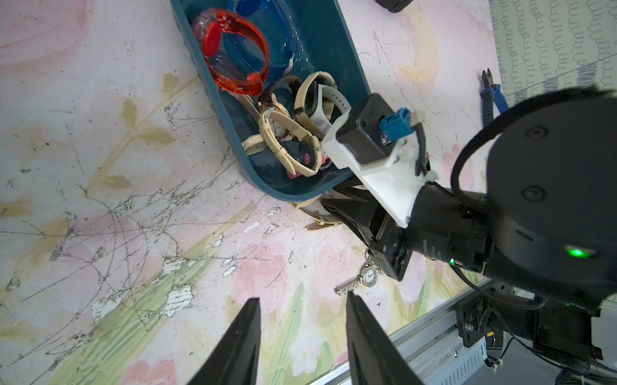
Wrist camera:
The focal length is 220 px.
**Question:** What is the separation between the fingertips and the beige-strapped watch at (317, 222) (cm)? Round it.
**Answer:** The gap from the gripper tips to the beige-strapped watch at (317, 222) is around 17 cm.

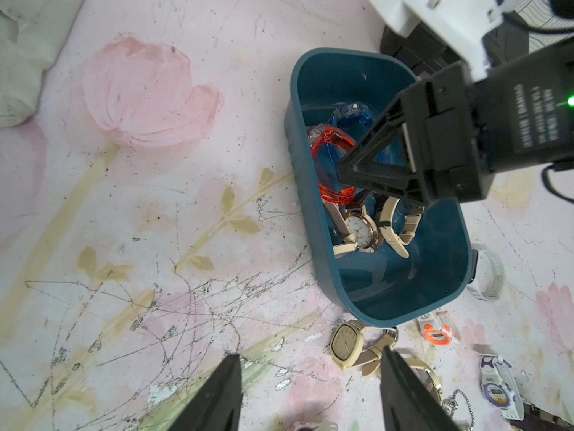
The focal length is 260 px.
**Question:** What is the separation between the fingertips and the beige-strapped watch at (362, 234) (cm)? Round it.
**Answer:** The gap from the gripper tips to the beige-strapped watch at (362, 234) is around 18 cm.

